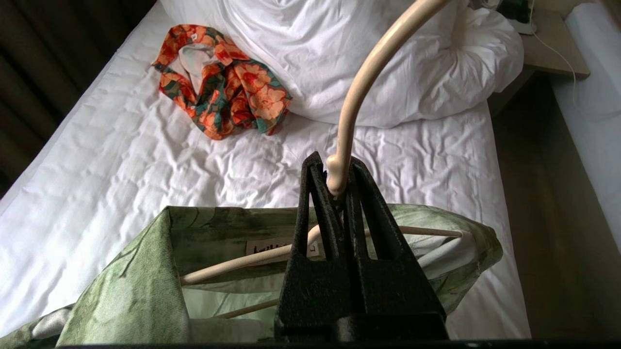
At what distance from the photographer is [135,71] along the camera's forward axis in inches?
35.92

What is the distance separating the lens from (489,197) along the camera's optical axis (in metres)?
0.80

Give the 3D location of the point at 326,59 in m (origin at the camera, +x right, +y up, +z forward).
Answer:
(0.037, 0.286, 0.766)

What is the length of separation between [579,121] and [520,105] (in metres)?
0.54

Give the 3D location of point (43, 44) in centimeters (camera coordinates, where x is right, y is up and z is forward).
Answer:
(-106.6, 52.5, 124.3)

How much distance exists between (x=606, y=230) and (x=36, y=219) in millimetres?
1753

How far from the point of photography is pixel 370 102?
0.81 m

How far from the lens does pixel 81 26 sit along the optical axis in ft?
4.72

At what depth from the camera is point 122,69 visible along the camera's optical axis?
0.92 m

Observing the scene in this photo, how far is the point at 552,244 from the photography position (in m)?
1.41

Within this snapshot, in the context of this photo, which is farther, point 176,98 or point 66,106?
point 66,106

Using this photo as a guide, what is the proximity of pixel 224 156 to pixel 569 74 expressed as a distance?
4.569ft

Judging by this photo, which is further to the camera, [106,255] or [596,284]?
[596,284]

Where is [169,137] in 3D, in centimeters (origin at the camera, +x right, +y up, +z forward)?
(-36.5, 10.0, 80.7)

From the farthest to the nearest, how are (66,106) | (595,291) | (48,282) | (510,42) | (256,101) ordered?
1. (66,106)
2. (595,291)
3. (510,42)
4. (256,101)
5. (48,282)

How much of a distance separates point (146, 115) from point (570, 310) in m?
1.70

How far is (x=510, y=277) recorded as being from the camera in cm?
67.9

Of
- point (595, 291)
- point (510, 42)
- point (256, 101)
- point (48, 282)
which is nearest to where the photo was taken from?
point (48, 282)

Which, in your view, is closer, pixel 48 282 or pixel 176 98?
pixel 48 282

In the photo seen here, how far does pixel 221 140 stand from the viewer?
82.2cm

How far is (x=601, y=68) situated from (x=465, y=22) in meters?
0.69

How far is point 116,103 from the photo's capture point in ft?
2.78

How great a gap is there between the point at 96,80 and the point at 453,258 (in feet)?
3.44
